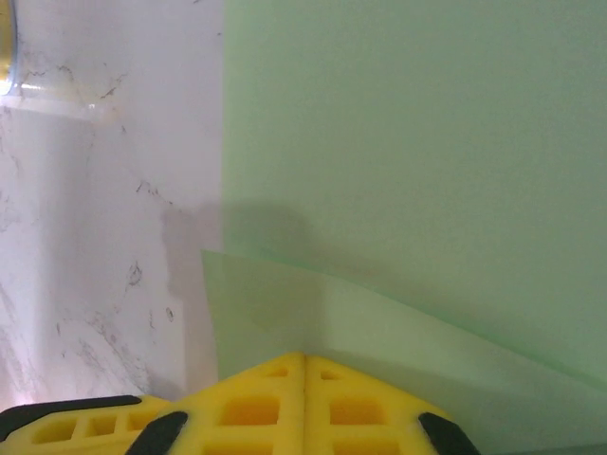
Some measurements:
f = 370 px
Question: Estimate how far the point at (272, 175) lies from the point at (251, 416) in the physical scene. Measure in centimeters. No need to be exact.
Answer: About 5 cm, straight-line.

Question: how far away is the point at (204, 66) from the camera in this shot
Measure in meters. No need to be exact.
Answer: It's roughly 0.10 m from the lens.

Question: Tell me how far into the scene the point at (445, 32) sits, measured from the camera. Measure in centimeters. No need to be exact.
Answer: That's 6 cm.

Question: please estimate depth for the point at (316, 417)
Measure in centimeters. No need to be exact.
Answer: The point at (316, 417) sits about 6 cm away.

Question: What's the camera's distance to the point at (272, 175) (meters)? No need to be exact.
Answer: Maybe 0.09 m.

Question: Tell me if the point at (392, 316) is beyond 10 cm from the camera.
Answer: no

